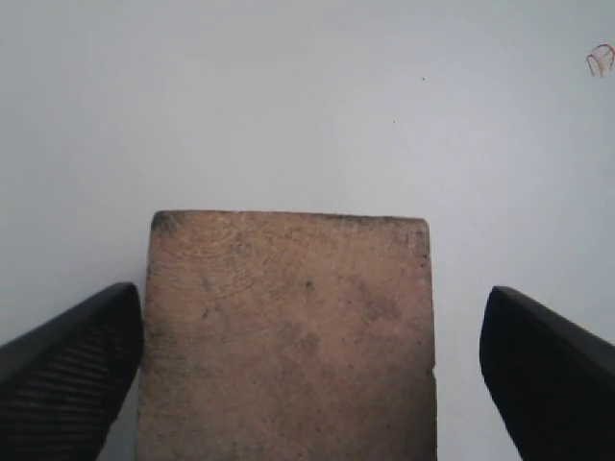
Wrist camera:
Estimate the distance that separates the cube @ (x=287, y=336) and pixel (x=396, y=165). 11.1 cm
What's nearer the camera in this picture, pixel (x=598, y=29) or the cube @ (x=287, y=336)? the cube @ (x=287, y=336)
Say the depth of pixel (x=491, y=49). 22.1 cm
